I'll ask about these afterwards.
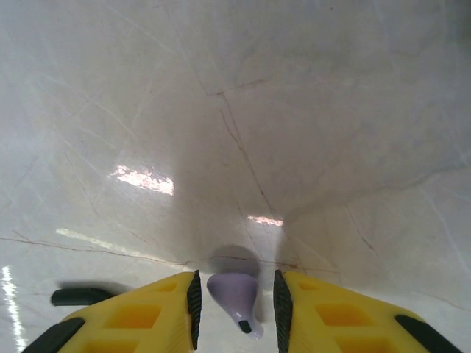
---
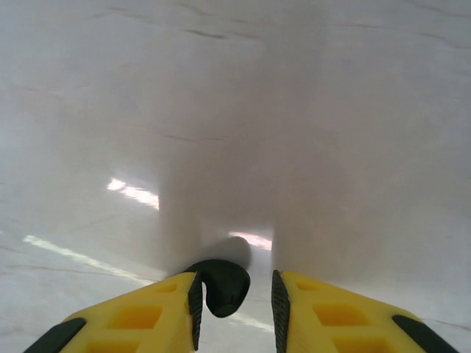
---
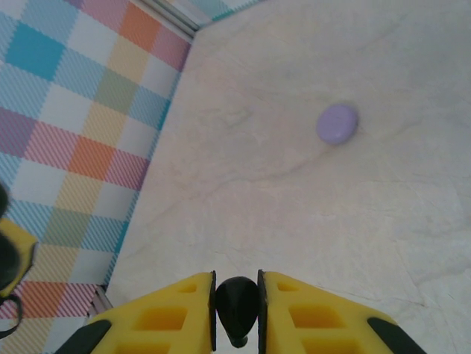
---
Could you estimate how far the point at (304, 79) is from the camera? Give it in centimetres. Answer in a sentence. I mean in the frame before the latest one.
The distance between the lens and the point at (304, 79) is 7.1 cm.

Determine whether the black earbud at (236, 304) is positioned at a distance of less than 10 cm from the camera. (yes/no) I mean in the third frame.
Yes

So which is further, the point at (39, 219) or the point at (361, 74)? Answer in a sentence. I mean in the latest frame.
Of the pair the point at (39, 219) and the point at (361, 74), the one farther out is the point at (39, 219).

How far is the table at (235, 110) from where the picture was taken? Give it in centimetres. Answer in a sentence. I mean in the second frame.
From where the picture was taken, the table at (235, 110) is about 7.5 cm away.

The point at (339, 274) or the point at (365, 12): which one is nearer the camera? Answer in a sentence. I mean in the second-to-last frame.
Depth-wise, of the point at (339, 274) and the point at (365, 12), the nearer is the point at (365, 12).

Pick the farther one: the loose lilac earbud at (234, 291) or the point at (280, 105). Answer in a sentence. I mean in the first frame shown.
Between the point at (280, 105) and the loose lilac earbud at (234, 291), the one that lies farther from the camera is the loose lilac earbud at (234, 291).

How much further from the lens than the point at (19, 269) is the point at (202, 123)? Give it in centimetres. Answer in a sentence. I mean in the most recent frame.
Along the optical axis, the point at (202, 123) is offset behind the point at (19, 269) by 46.7 cm.

